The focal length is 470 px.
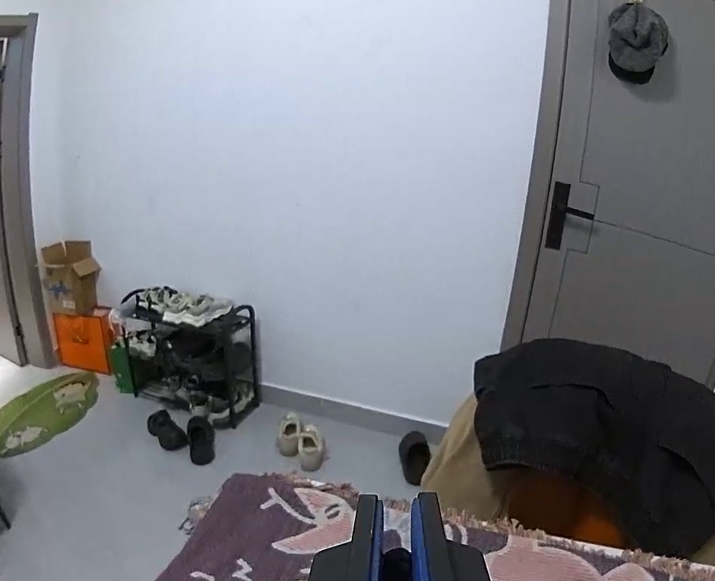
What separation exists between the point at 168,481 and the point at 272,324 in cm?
78.8

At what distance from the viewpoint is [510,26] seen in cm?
136.4

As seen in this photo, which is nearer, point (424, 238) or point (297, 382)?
point (424, 238)

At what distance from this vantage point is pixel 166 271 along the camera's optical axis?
2.100 m

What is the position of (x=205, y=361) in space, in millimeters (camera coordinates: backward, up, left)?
(-1882, -278, 644)

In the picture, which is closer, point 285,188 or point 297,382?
point 285,188

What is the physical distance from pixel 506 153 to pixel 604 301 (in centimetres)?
62.5

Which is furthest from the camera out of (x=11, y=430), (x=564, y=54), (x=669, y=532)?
(x=11, y=430)

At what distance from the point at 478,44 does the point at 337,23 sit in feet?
1.683

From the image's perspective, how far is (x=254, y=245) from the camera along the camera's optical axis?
190.5cm

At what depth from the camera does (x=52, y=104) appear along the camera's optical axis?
2074mm

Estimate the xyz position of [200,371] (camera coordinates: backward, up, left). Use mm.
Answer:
(-1884, -320, 668)

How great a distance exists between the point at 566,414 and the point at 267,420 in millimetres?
1581

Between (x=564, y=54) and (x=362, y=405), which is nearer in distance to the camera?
(x=564, y=54)

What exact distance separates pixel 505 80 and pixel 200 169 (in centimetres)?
124.8

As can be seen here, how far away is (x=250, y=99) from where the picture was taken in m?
1.733

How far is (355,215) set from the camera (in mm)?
1734

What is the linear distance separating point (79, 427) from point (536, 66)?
7.719 ft

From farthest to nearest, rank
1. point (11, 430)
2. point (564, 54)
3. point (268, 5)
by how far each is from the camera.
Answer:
point (11, 430) > point (268, 5) > point (564, 54)

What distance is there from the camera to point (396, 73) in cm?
154.1

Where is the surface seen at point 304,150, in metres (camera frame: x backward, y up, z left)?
(-1.727, 0.540, 0.204)

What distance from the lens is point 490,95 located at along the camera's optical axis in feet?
4.788

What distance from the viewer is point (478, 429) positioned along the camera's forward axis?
2.087 feet
